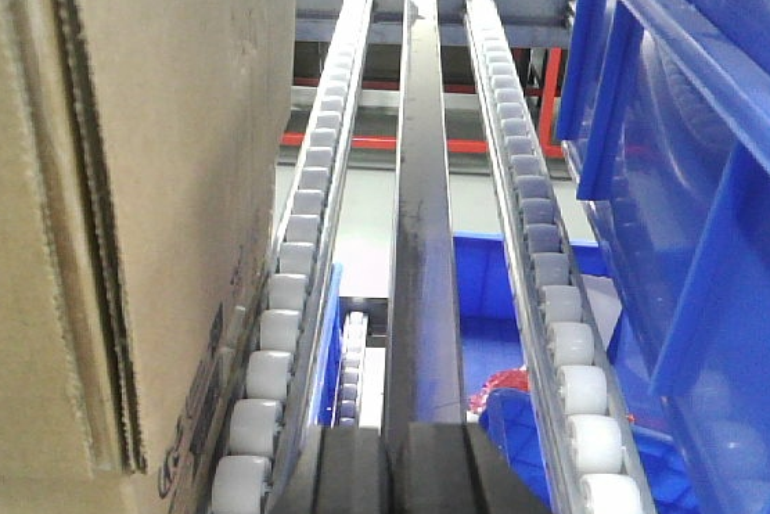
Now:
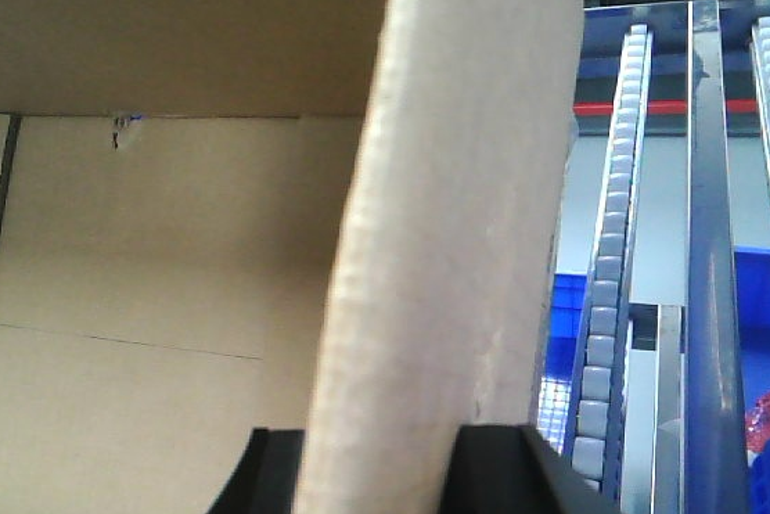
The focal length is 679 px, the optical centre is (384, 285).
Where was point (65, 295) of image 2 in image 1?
out of view
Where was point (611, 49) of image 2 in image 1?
[333, 12]
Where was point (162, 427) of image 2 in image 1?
out of view
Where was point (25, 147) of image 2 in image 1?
out of view
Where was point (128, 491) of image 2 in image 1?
out of view
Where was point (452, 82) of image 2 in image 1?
out of view
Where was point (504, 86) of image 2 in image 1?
out of view
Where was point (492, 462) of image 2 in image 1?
on the gripper
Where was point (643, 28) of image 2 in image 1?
out of view
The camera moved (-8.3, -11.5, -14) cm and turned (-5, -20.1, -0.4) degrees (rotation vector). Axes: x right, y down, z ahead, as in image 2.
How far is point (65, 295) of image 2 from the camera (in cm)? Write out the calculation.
Same point in image 1: out of view, so can't triangulate
Depth ≈ 39.9 cm
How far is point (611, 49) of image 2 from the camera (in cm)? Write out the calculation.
Same point in image 1: (333, 12)
Lens distortion: small
Without the rotation = (333, 12) rotated by (5, 20.1, 0.4) degrees = (582, -72)
Disparity in y = -72 - 49 = -121 px
Pixels from centre = -72 - 285 = -357 px
Depth = (focal length × move down - pixels from centre × move ahead) / disparity = (679 × (-11.5) - (-357) × (-14)) / (-121) = (-7808.5 - 4998) / (-121) = -12806.5 / (-121) = 105.8 cm
